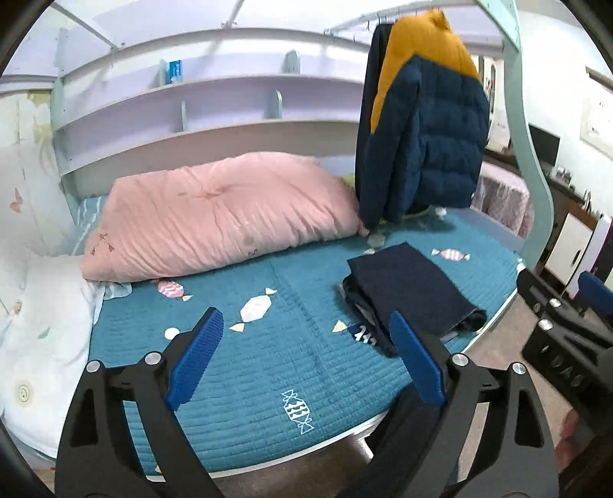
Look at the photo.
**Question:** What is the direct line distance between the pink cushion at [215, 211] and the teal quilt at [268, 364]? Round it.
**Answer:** 44 cm

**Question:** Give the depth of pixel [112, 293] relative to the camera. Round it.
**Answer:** 54 cm

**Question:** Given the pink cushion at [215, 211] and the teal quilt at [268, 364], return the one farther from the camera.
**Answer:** The pink cushion

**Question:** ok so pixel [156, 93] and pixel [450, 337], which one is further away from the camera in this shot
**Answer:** Pixel [156, 93]

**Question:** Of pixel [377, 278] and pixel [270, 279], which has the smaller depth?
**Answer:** Pixel [377, 278]

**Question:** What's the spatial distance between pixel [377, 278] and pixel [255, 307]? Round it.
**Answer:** 31 cm

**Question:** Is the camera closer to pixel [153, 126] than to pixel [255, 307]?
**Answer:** No

